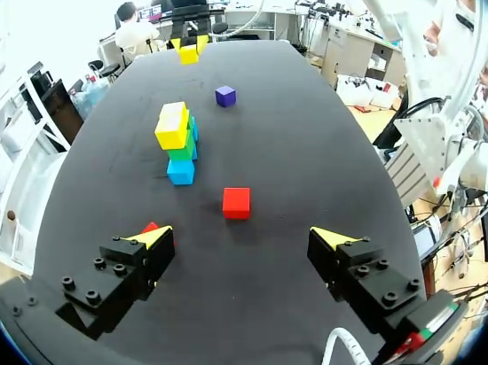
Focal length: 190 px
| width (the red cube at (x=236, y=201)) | 0.031 meters |
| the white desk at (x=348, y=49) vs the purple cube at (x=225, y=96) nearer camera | the purple cube |
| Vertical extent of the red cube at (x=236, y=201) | 0.027 meters |
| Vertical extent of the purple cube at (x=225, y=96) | 0.030 meters |
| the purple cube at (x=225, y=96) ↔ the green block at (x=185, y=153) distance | 0.171 meters |
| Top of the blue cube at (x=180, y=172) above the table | 0.032 meters |
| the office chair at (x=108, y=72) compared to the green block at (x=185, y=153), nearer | the green block |
